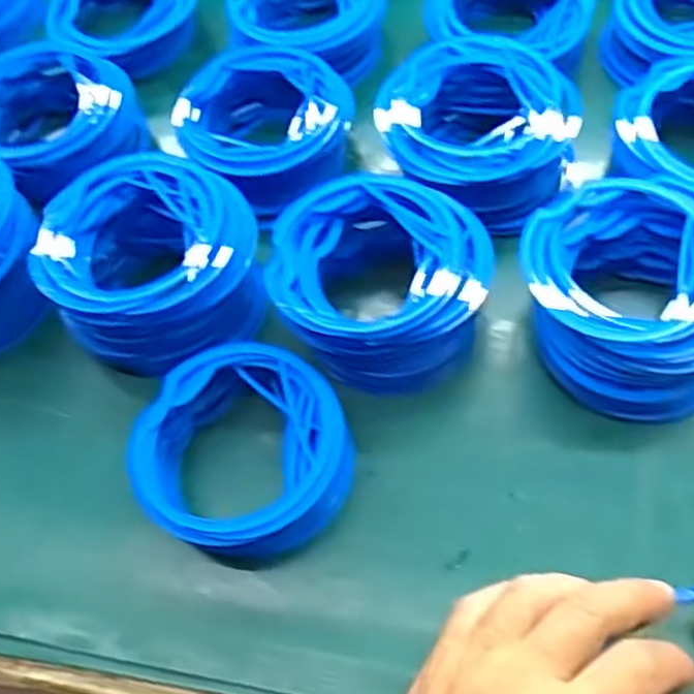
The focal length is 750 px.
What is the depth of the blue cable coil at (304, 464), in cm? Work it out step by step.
Endpoints: (126, 452), (354, 450)
Actual span ~ 11.1 cm
Apparent span = sqrt((354 - 126)**2 + (452 - 450)**2) = 228 px
Depth = focal length * actual span / apparent span = 750 * 11.1 / 228 = 36.5 cm
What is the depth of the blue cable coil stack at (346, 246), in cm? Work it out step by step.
Endpoints: (265, 280), (492, 280)
Actual span ~ 11.9 cm
Apparent span = 492 - 265 = 227 px
Depth = focal length * actual span / apparent span = 750 * 11.9 / 227 = 39.3 cm
